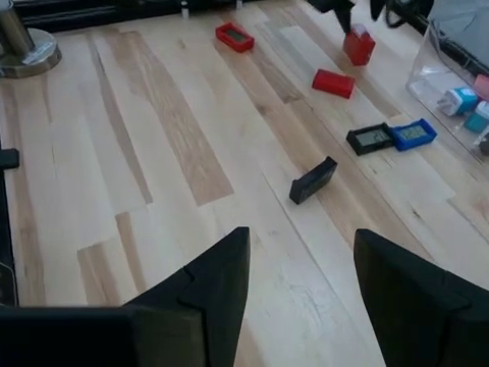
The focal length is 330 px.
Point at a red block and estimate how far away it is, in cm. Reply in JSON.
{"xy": [334, 83], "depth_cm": 51.4}
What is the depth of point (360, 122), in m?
0.491
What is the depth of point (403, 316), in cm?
7.4
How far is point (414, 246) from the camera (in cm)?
38.3
